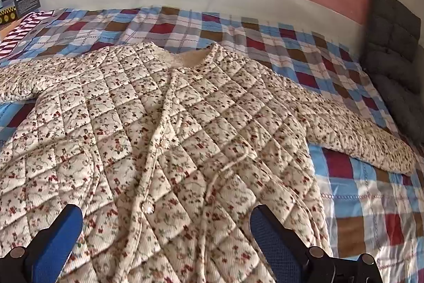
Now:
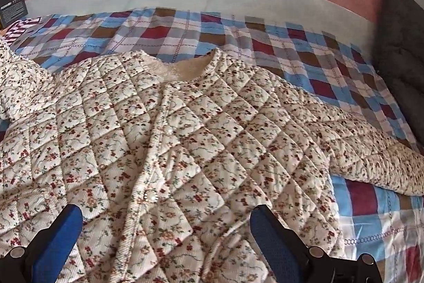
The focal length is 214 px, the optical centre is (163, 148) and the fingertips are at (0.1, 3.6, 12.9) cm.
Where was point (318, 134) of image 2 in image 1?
[295, 109]
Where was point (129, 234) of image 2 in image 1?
[150, 168]
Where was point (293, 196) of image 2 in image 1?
[273, 149]
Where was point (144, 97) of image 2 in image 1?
[156, 78]
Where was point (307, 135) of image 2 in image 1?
[286, 109]
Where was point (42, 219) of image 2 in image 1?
[78, 159]
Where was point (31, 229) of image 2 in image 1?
[68, 167]
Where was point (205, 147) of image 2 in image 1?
[205, 113]
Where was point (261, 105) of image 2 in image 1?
[250, 87]
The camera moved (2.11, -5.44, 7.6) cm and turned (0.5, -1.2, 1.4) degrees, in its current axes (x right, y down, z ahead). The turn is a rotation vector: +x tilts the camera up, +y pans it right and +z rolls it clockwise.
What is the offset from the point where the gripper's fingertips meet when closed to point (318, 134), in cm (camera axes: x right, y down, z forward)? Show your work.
Match in image 1: (295, 109)
Lens distortion: too large to triangulate
Depth: about 25.6 cm
Right of the camera: about 23.0 cm
Down from the camera: about -2.1 cm
Offset = (right, down, depth) - fingertips = (23.0, -2.1, 25.6) - (0.1, 3.6, 12.9) = (22.9, -5.7, 12.7) cm
Between the fingers? no
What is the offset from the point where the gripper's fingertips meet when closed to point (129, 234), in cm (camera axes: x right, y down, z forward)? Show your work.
Match in image 1: (150, 168)
Lens distortion: too large to triangulate
Depth: about 18.8 cm
Right of the camera: about -3.2 cm
Down from the camera: about 8.1 cm
Offset = (right, down, depth) - fingertips = (-3.2, 8.1, 18.8) - (0.1, 3.6, 12.9) = (-3.3, 4.5, 5.9) cm
Between the fingers? no
